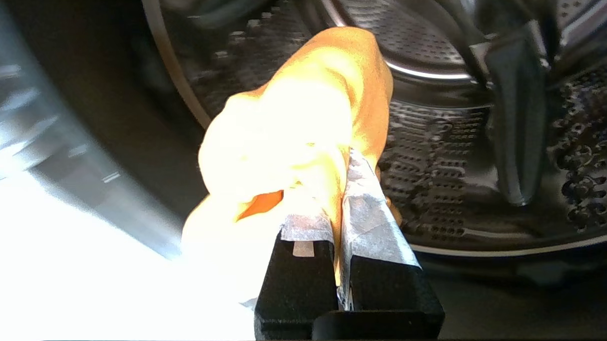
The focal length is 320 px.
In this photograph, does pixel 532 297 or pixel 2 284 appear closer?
pixel 532 297

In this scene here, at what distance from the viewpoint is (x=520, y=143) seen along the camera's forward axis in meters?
0.490

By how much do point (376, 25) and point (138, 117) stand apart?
54.7 cm

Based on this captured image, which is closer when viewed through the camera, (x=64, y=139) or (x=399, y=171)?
(x=64, y=139)

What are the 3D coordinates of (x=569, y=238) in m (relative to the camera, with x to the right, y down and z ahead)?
(0.230, 0.059, 0.279)

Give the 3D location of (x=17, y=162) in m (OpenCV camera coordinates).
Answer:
(-0.245, -0.007, 0.274)

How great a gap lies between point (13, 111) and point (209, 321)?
1.860ft

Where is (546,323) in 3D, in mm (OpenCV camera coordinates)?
(189, 119, 252)

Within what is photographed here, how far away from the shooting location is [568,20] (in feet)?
1.755

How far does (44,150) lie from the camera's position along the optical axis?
0.280m

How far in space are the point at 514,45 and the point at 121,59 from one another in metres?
0.641

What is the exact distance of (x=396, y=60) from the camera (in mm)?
704

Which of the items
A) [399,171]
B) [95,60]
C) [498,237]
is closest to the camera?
[95,60]

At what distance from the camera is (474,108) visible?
630 millimetres

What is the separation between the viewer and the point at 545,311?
0.845 ft

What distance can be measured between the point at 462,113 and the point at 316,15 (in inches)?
13.88

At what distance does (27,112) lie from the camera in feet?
0.840

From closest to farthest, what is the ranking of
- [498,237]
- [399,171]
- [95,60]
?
[95,60]
[498,237]
[399,171]

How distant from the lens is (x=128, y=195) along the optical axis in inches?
12.91

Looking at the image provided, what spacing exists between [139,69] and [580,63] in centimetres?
66.5

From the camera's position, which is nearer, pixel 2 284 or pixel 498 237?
pixel 498 237

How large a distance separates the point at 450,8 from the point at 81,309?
95.2cm

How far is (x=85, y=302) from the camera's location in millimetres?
664
